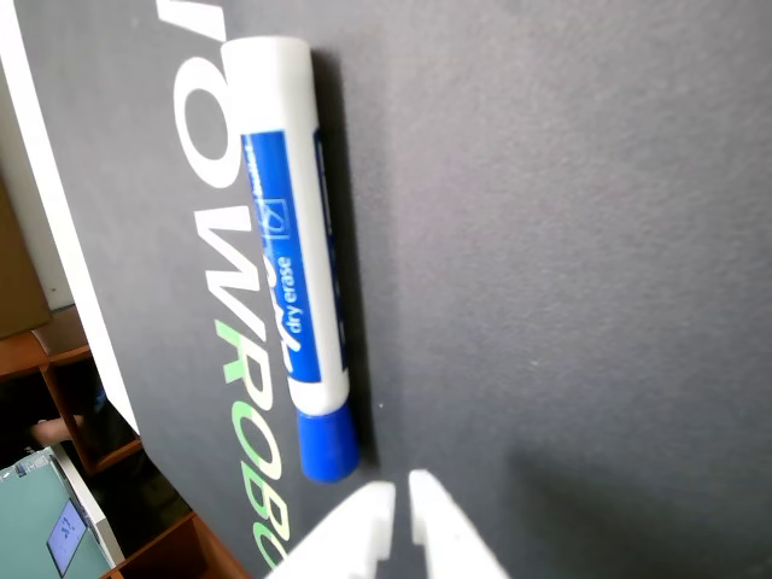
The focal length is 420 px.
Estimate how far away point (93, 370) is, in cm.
140.6
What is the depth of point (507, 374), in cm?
8.9
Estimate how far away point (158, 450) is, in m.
0.336
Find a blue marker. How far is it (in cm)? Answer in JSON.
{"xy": [297, 241], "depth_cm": 9.9}
